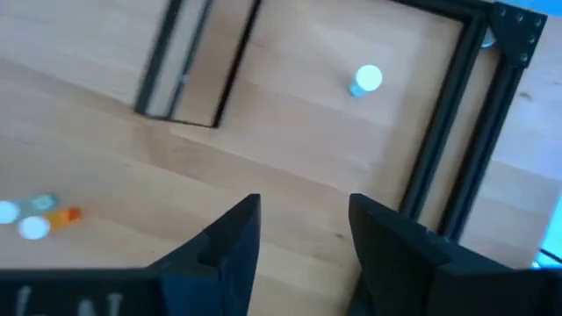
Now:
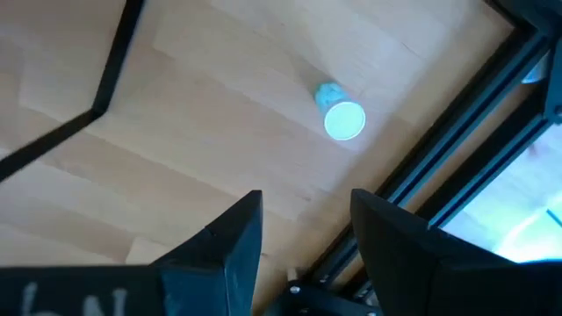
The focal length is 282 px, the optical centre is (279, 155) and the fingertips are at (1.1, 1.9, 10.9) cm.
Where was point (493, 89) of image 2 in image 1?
[464, 56]
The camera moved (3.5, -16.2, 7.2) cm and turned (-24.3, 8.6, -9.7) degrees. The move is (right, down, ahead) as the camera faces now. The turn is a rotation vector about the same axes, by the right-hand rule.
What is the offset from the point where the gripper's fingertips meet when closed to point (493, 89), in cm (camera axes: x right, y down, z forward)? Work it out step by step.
Match in image 1: (464, 56)
Lens distortion: small
Without the rotation = (464, 56) rotated by (24.3, -8.6, 9.7) degrees = (471, -53)
Disparity in y = -53 - 89 = -142 px
Pixels from centre = -53 - 155 = -208 px
Depth = (focal length * move down - pixels from centre * move ahead) / disparity = (282 * (-16.2) - (-208) * 7.2) / (-142) = (-4568.4 - (-1497.6)) / (-142) = -3070.8 / (-142) = 21.6 cm
Right of the camera: about 16.6 cm
Down from the camera: about -5.2 cm
Offset = (right, down, depth) - fingertips = (16.6, -5.2, 21.6) - (1.1, 1.9, 10.9) = (15.5, -7.1, 10.7) cm
If I closed now, would that point be between the fingertips? no
